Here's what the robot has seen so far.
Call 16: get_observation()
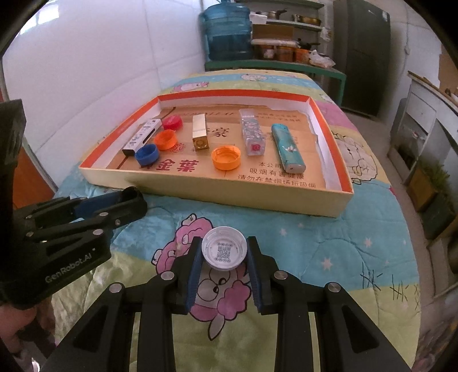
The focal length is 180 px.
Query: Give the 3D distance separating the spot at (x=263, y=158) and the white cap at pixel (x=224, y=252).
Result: Roughly 11.7 cm in a straight line.
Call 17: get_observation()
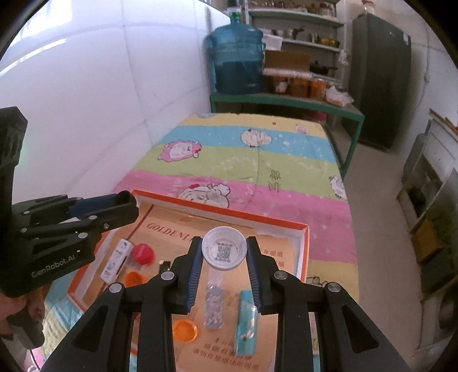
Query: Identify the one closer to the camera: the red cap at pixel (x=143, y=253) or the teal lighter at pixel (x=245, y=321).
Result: The nearer one is the teal lighter.
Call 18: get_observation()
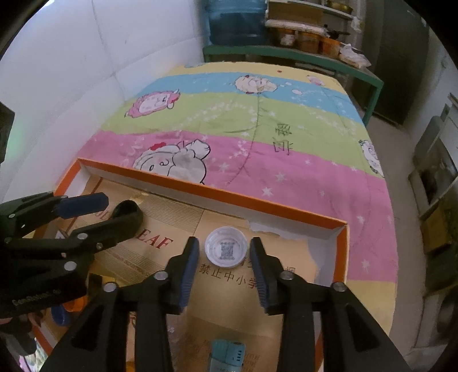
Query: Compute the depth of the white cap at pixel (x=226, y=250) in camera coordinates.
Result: Approximately 12.7 cm.
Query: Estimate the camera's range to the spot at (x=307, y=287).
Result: Somewhere near 6.6 cm.
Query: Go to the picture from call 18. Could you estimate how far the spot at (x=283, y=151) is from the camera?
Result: The camera is 18.7 cm from the spot at (x=283, y=151).
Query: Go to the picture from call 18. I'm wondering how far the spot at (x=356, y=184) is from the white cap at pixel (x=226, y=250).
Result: Roughly 15.7 cm in a straight line.
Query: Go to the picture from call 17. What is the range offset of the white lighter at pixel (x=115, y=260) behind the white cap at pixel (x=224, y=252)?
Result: Roughly 9.9 cm.
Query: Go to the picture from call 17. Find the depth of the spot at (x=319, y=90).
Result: Estimated at 68.9 cm.
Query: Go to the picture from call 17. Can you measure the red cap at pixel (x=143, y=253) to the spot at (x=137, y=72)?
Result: Around 44.4 cm, point to point.
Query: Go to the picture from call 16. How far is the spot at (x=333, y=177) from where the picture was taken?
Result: It's 14.9 cm away.
